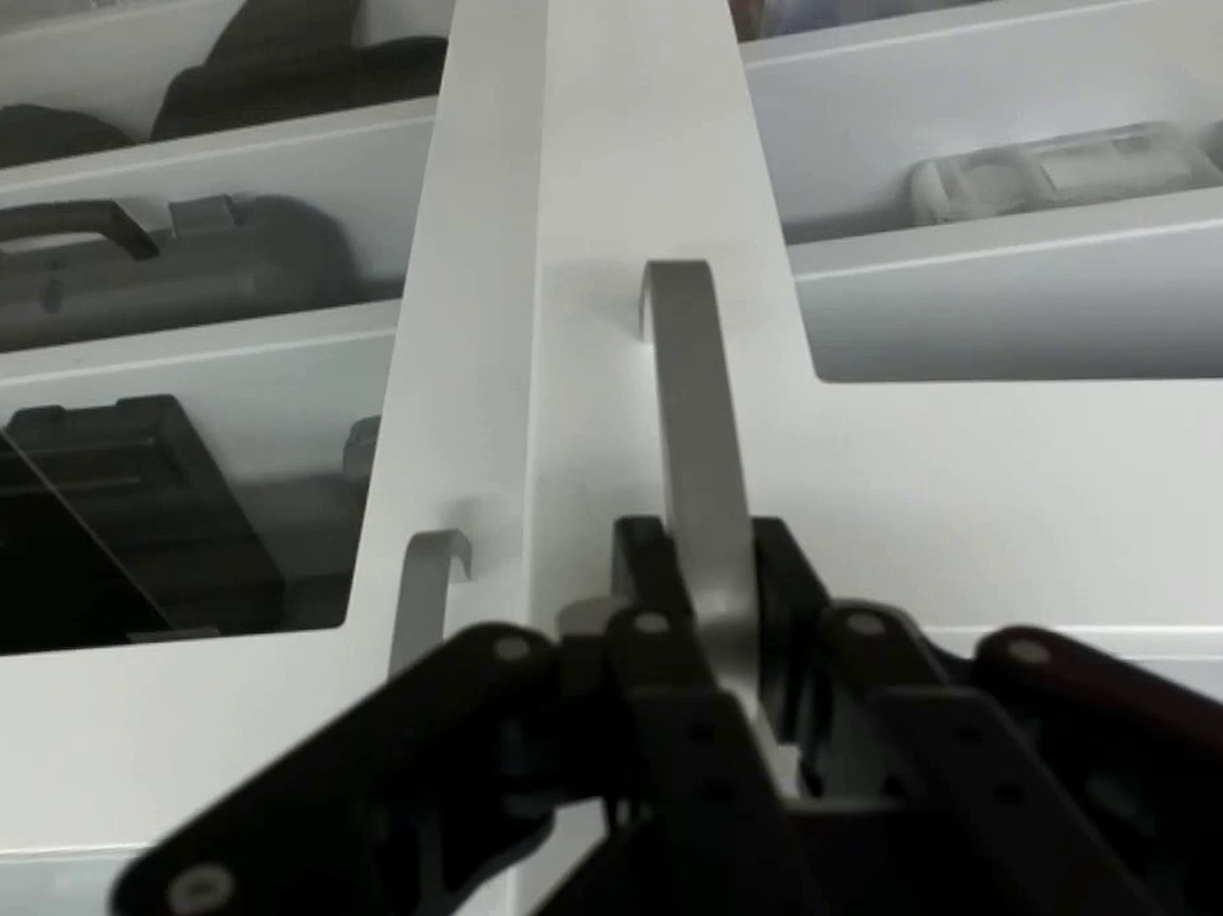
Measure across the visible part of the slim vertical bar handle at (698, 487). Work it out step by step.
Actual size ≈ 1.3 cm
Opposite edges: (665, 493), (743, 481)
Size in pixels = √((743 - 665)² + (493 - 481)²) = 79 px
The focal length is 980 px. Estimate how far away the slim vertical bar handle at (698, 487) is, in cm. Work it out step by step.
Depth = focal length · actual size / size in pixels = 980 · 1.3 / 79 = 16.1 cm
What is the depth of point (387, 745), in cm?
10.1
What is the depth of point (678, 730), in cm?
9.7
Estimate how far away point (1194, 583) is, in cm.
18.2
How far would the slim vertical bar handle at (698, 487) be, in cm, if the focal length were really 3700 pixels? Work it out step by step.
Depth = focal length · actual size / size in pixels = 3700 · 1.3 / 79 = 60.9 cm
